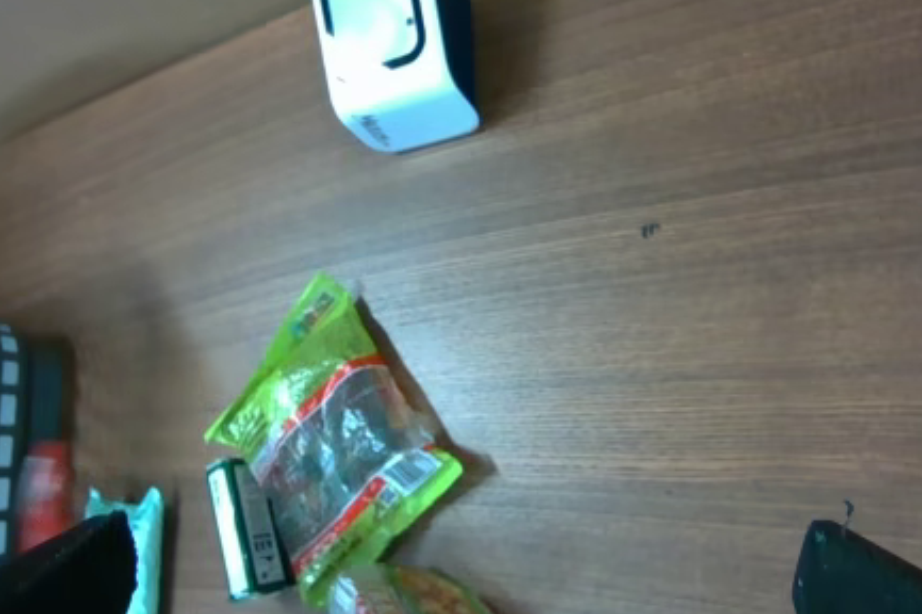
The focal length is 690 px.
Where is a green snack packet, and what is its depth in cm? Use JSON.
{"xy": [326, 431], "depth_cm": 43.8}
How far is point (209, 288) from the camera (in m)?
0.57
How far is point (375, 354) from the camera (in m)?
0.45
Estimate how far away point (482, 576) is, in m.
0.40
